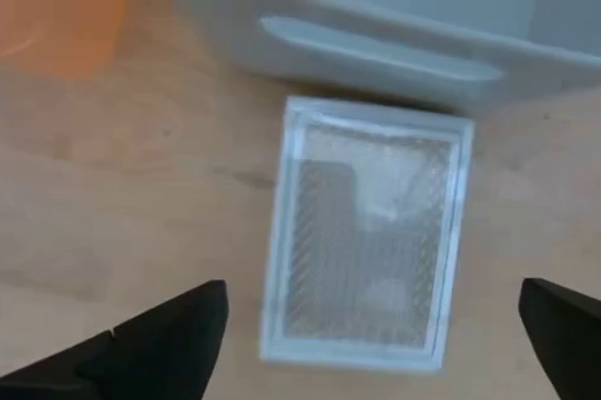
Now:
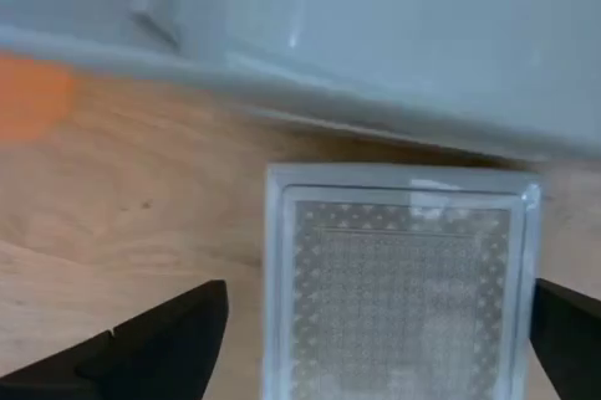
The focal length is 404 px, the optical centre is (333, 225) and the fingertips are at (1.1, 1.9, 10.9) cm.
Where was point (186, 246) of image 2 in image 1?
[197, 166]
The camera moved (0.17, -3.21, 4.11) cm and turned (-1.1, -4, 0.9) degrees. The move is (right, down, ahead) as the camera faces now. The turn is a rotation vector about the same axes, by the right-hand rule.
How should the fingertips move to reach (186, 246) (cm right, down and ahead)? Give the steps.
Same point in image 1: (197, 166)
Lens distortion: small
With the camera's turn undone = (197, 166) rotated by (1.1, 4, -0.9) degrees = (226, 161)
Parallax in y = 161 - 246 = -85 px
Pixels from centre = 161 - 225 = -64 px
Depth = (focal length · move down - pixels from centre · move ahead) / parallax = (404 · (-3.21) - (-64) · 4.11) / (-85) = (-1296.84 - (-263.04)) / (-85) = -1033.8 / (-85) = 12.2 cm
Right of the camera = (x - centre x) · depth / focal length = (186 - 333) · 12.2 / 404 = -4.4 cm
Down from the camera = (y - centre y) · depth / focal length = (246 - 225) · 12.2 / 404 = 0.6 cm
Offset = (right, down, depth) - fingertips = (-4.4, 0.6, 12.2) - (1.1, 1.9, 10.9) = (-5.5, -1.3, 1.3) cm
Between the fingers? no
